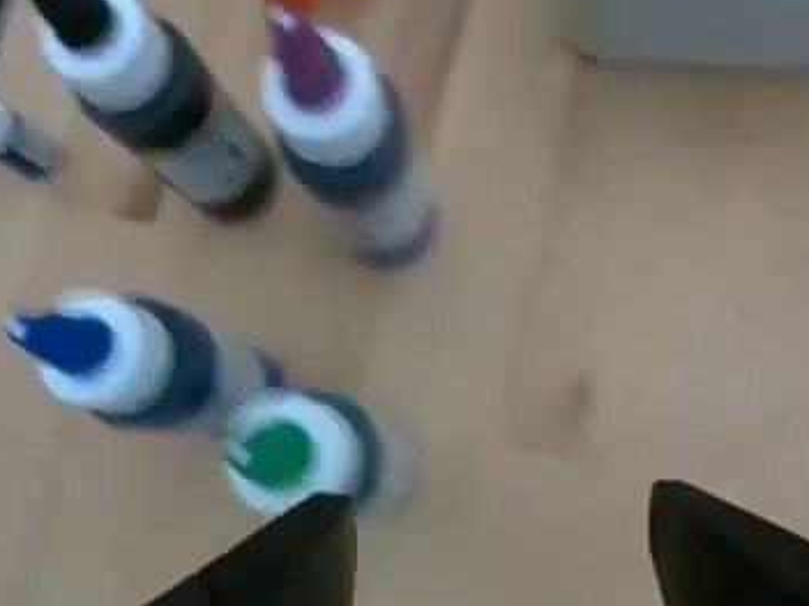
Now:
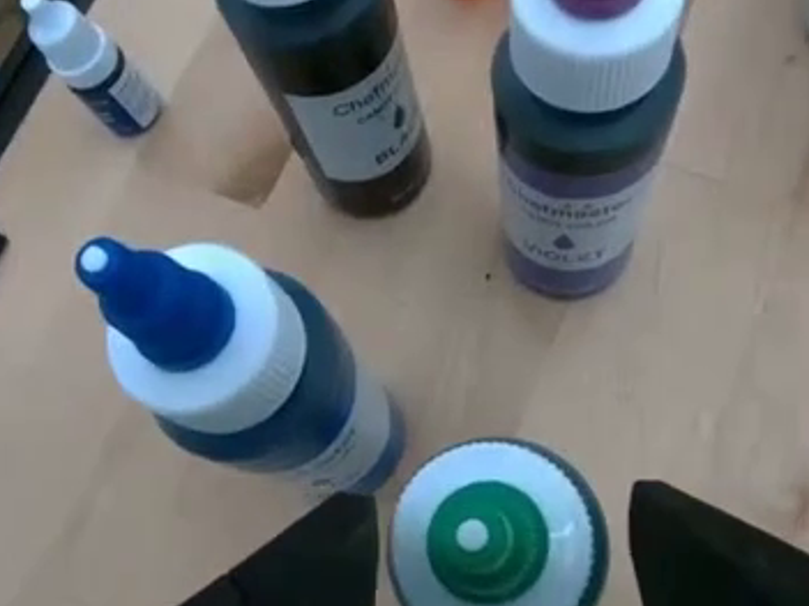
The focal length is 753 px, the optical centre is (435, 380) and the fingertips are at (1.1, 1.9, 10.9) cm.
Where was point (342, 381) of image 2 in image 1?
[207, 362]
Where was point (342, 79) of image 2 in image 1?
[180, 138]
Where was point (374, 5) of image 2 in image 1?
[192, 91]
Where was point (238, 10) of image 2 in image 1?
[94, 111]
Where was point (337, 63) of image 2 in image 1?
[173, 131]
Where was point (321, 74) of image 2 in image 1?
[164, 139]
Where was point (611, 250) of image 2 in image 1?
[406, 232]
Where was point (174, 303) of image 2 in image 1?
[71, 342]
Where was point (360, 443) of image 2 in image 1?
[231, 398]
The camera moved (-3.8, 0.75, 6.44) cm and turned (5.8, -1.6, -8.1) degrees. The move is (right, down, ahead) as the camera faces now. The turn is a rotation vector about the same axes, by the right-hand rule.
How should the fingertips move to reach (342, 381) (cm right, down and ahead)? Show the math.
Same point in image 1: (207, 362)
Lens distortion: small
Corrected for the turn = (207, 362) rotated by (-5.8, 1.6, 8.1) degrees = (229, 408)
Shift in x = 229 - 342 = -113 px
Pixels from centre = 229 - 435 = -206 px
Depth = (focal length * move right - pixels from centre * move ahead) / shift = (753 * (-3.8) - (-206) * 6.44) / (-113) = (-2861.4 - (-1326.64)) / (-113) = -1534.76 / (-113) = 13.6 cm
Right of the camera = (x - centre x) * depth / focal length = (342 - 435) * 13.6 / 753 = -1.7 cm
Down from the camera = (y - centre y) * depth / focal length = (381 - 380) * 13.6 / 753 = 0.0 cm
From the fingertips = (right, down, depth) - fingertips = (-1.7, 0.0, 13.6) - (1.1, 1.9, 10.9) = (-2.8, -1.9, 2.7) cm
Between the fingers? no
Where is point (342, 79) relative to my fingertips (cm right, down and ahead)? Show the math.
Same point in image 1: (180, 138)
Lens distortion: small
Corrected for the turn = (180, 138) rotated by (-5.8, 1.6, 8.1) degrees = (240, 191)
Shift in y = 191 - 79 = 112 px
Pixels from centre = 191 - 380 = -189 px
Depth = (focal length * move down - pixels from centre * move ahead) / shift = (753 * 0.75 - (-189) * 6.44) / 112 = (564.75 - (-1217.16)) / 112 = 1781.91 / 112 = 15.9 cm
Right of the camera = (x - centre x) * depth / focal length = (342 - 435) * 15.9 / 753 = -2.0 cm
Down from the camera = (y - centre y) * depth / focal length = (79 - 380) * 15.9 / 753 = -6.4 cm
From the fingertips = (right, down, depth) - fingertips = (-2.0, -6.4, 15.9) - (1.1, 1.9, 10.9) = (-3.1, -8.3, 5.0) cm
Between the fingers? no
